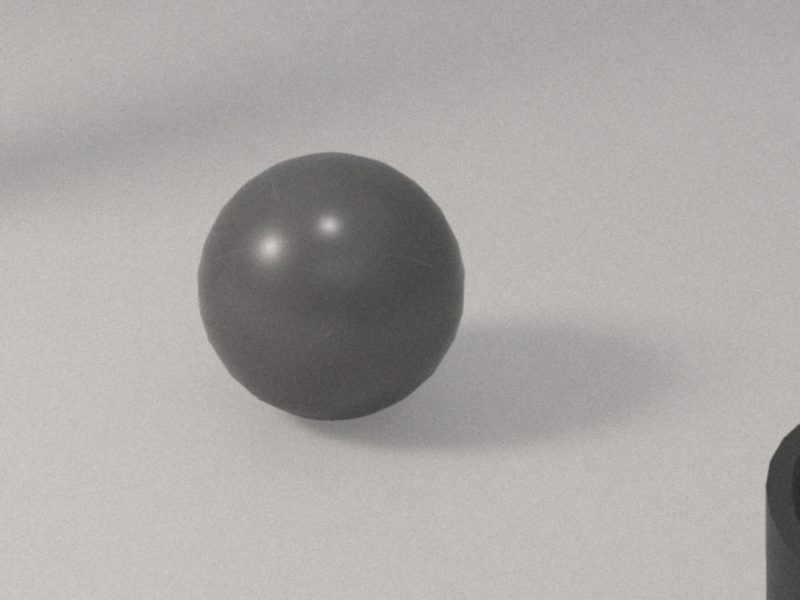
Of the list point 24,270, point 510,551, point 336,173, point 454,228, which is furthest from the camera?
point 454,228

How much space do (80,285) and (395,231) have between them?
0.462 feet

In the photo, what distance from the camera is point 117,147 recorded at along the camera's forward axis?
24.85 inches

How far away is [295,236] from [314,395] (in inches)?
1.54

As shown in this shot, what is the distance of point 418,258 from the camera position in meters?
0.419

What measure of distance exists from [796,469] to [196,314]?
30.3cm

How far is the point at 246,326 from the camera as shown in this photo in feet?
1.372

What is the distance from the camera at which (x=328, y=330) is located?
412mm

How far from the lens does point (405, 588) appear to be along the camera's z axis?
1.254 ft

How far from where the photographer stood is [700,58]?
742 millimetres

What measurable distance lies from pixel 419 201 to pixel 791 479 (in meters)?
0.219

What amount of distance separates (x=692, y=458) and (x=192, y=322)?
0.149m

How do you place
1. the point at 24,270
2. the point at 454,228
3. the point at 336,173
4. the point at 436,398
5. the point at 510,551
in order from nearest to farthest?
the point at 510,551, the point at 336,173, the point at 436,398, the point at 24,270, the point at 454,228

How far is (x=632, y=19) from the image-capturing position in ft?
2.608

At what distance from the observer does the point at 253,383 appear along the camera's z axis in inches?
16.90

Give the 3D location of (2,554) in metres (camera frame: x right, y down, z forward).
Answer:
(-0.088, 0.056, 0.391)

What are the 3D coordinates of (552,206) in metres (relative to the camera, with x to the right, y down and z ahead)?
(0.050, -0.031, 0.587)

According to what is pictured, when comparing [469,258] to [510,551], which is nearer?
[510,551]

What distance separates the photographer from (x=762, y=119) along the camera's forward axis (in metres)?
0.672

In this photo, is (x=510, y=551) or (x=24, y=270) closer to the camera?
(x=510, y=551)

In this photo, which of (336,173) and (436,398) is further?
(436,398)

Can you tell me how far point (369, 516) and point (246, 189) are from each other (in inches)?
3.37

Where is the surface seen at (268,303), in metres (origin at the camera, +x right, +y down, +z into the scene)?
(-0.031, 0.001, 0.414)
